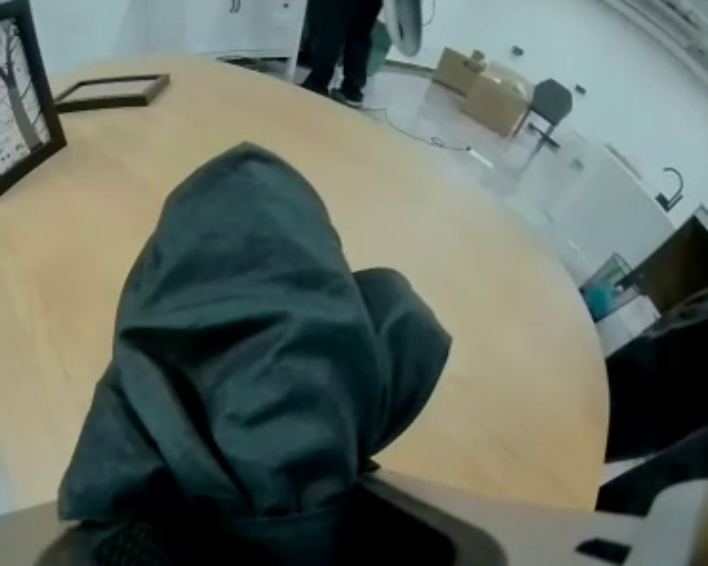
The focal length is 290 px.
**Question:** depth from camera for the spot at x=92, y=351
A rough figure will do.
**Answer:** approx. 10 centimetres

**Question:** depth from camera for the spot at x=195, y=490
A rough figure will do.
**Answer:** approx. 6 centimetres

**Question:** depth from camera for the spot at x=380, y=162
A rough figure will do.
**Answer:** approx. 31 centimetres

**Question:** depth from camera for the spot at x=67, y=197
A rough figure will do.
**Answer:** approx. 15 centimetres

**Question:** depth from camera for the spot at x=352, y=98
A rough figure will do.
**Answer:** approx. 185 centimetres

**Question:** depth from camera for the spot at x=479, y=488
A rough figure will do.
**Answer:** approx. 13 centimetres

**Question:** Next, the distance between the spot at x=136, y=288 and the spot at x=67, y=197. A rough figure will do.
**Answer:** approx. 17 centimetres

